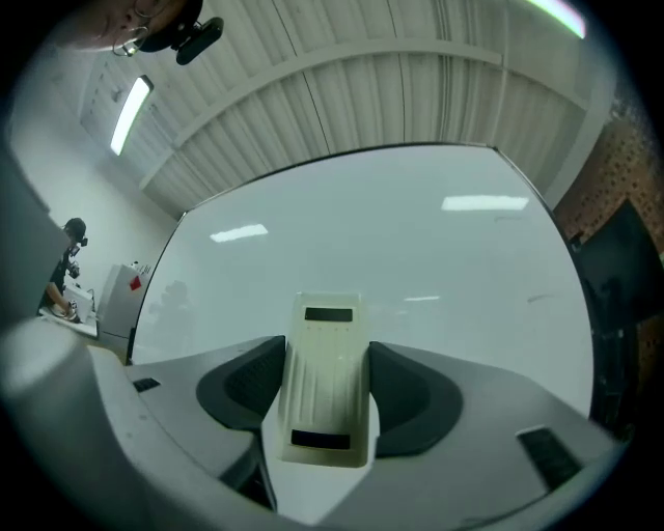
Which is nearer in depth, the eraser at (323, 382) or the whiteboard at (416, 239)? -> eraser
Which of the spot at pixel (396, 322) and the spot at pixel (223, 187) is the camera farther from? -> spot at pixel (223, 187)
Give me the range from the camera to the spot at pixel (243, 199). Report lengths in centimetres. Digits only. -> 38.6
